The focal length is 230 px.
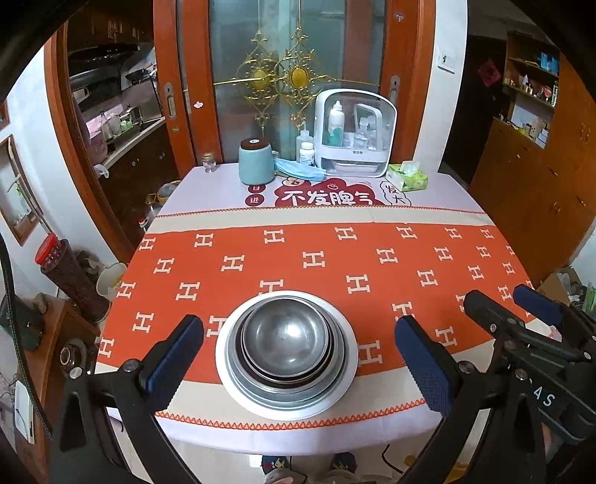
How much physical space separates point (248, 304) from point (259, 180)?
1.438 ft

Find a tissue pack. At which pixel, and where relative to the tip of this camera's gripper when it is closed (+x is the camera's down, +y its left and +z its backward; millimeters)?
(407, 177), offset (-287, -373, -546)

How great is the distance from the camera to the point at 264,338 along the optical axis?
28.8 centimetres

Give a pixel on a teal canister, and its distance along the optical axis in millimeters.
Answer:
(256, 162), 645 millimeters

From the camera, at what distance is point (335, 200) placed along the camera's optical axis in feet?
2.141

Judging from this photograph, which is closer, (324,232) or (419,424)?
(419,424)

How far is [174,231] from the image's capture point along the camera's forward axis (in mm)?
553

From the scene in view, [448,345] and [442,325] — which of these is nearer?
[448,345]

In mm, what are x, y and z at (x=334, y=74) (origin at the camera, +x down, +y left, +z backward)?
(-633, -135, -625)

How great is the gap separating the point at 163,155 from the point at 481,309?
226.6cm

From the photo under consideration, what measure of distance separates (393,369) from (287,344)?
0.198 meters

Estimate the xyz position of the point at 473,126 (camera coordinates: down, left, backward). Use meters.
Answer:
(-1.585, -2.229, -1.903)

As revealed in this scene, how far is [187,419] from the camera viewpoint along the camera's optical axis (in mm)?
260

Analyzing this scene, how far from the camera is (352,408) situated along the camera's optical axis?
28.7 cm

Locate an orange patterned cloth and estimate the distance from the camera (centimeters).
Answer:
(373, 257), 50.2 centimeters

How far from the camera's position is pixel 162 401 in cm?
6.8

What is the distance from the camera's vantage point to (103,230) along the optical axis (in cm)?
99.3

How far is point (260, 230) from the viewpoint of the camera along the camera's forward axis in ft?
1.835

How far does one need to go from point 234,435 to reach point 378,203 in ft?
2.209

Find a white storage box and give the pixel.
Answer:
(354,134)

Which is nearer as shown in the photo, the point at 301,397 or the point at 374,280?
the point at 301,397

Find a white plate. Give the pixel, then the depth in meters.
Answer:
[346,376], 0.309 meters

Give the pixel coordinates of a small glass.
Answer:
(209,163)
